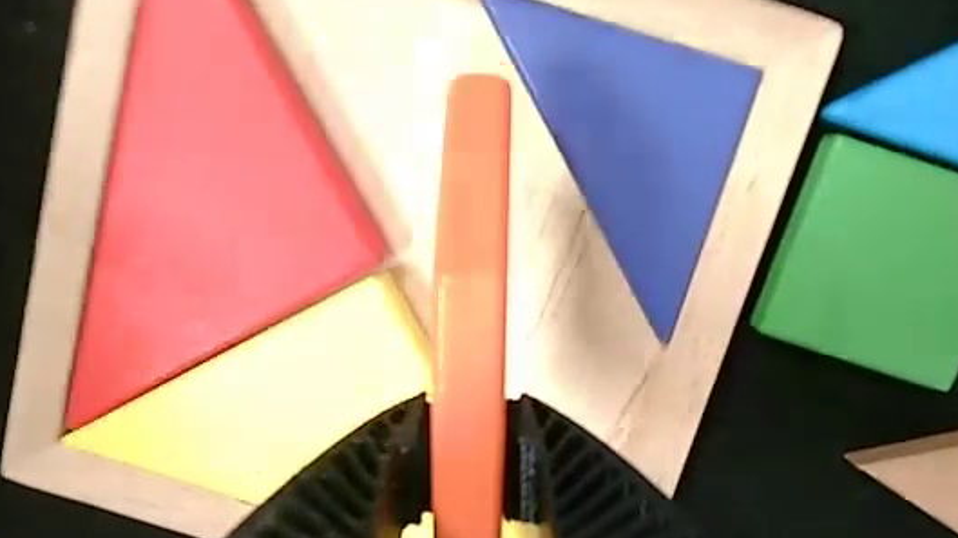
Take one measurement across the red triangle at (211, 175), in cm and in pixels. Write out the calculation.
Real size ≈ 4.6 cm
Edge pixels: (109, 157), (364, 204)
Size in pixels = √((364 − 109)² + (204 − 157)²) = 259 px
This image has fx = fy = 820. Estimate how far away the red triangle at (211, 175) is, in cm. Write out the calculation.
Distance = focal length × real size / size in pixels = 820 × 4.6 / 259 = 14.6 cm
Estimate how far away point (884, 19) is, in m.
0.139
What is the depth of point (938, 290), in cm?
14.3
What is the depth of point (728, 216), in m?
0.144
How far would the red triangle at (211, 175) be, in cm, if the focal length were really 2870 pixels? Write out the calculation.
Distance = focal length × real size / size in pixels = 2870 × 4.6 / 259 = 51.0 cm
